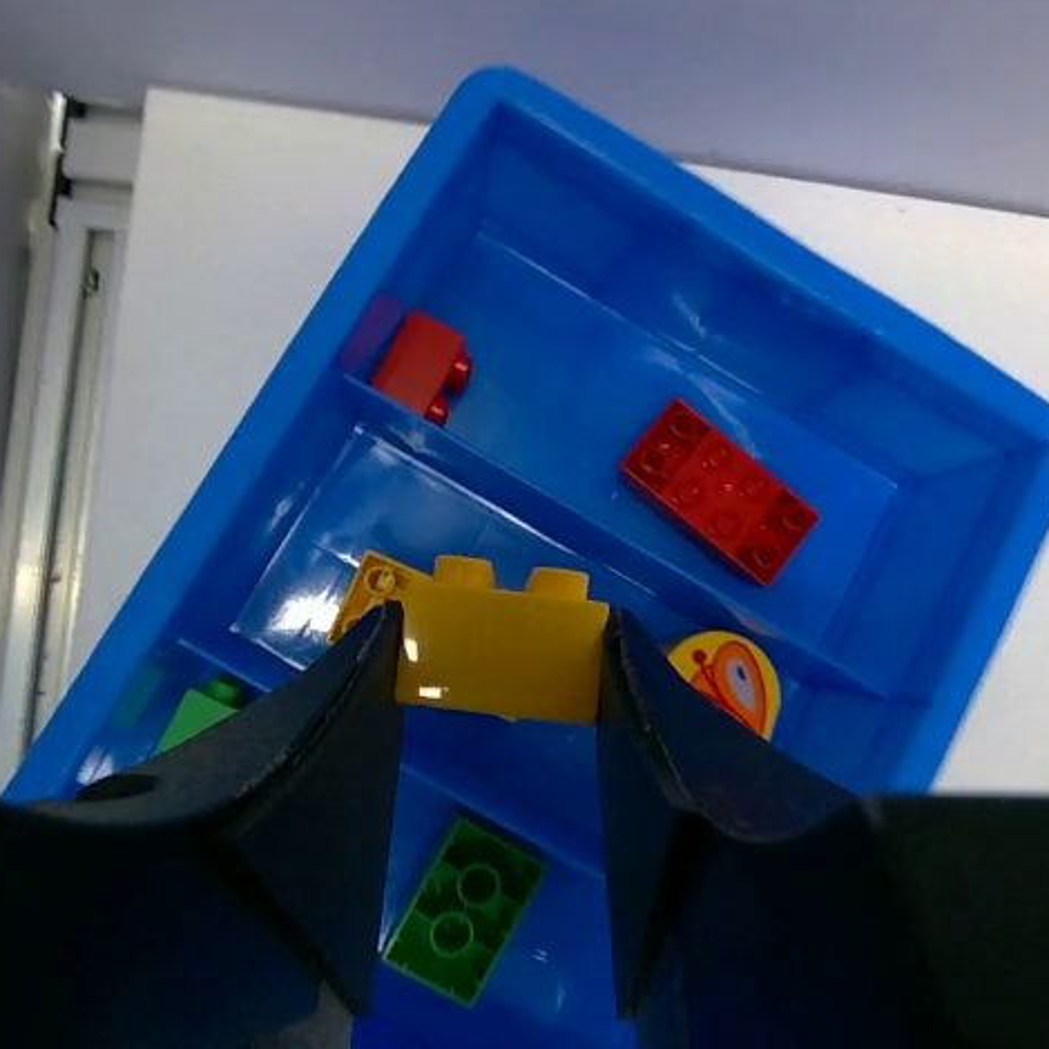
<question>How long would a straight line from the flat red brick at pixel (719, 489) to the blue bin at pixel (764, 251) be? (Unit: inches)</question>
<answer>Just about 3.2 inches.</answer>
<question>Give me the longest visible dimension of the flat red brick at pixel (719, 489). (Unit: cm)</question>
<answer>6.4 centimeters.</answer>
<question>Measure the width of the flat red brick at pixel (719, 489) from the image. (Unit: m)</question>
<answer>About 0.034 meters, judging by the image.</answer>
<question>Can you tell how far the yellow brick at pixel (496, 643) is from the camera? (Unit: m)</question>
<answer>Its depth is about 0.132 meters.</answer>
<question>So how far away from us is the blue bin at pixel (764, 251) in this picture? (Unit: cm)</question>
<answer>Roughly 23.8 centimeters from the viewpoint.</answer>
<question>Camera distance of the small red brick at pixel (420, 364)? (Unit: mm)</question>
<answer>Somewhere near 267 millimeters.</answer>
